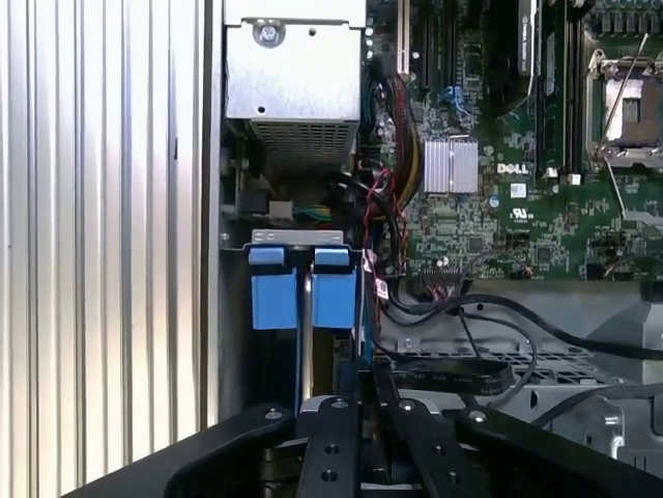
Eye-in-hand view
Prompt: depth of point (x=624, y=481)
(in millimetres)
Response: Around 75 millimetres.

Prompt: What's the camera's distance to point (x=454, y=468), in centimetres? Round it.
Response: Around 8 centimetres.

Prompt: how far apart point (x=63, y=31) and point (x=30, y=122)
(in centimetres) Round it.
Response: Around 8 centimetres.

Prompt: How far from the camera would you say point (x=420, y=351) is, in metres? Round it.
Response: Around 0.35 metres.

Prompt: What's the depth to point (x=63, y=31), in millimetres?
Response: Around 346 millimetres.

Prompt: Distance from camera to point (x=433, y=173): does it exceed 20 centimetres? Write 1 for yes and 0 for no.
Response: 1

